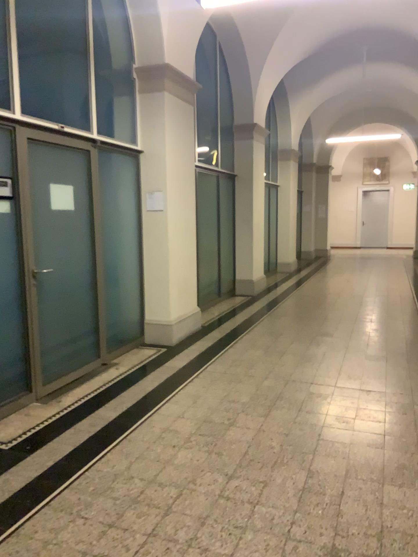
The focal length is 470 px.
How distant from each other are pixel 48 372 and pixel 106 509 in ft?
5.87

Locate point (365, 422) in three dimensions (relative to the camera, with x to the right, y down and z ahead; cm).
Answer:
(111, 105, 327)

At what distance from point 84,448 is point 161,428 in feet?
1.72

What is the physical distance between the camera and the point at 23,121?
346 cm

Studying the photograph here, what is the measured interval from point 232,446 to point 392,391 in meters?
1.59

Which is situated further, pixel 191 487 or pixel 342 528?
pixel 191 487

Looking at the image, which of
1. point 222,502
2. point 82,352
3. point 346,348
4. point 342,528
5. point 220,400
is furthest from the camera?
point 346,348

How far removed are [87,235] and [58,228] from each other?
1.47ft

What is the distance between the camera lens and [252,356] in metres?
4.77

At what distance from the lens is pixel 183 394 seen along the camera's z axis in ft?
12.5

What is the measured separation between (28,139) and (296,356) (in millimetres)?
3158

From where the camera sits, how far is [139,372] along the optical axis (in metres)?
4.35

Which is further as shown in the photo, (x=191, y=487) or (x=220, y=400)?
(x=220, y=400)

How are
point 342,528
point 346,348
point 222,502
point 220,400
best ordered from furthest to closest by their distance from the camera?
point 346,348, point 220,400, point 222,502, point 342,528

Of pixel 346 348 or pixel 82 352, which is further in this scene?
pixel 346 348

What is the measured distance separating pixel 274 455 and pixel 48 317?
2.13 metres

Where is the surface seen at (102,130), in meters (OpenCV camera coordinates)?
(-1.10, -1.48, 4.86)

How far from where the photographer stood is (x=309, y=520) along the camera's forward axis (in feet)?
7.36

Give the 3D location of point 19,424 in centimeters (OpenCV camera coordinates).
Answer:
(-132, 106, 325)

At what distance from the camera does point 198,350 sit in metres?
4.99

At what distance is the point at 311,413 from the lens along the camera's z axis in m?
3.41

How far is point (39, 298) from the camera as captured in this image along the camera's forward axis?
3697mm

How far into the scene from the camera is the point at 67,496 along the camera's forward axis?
8.06 ft
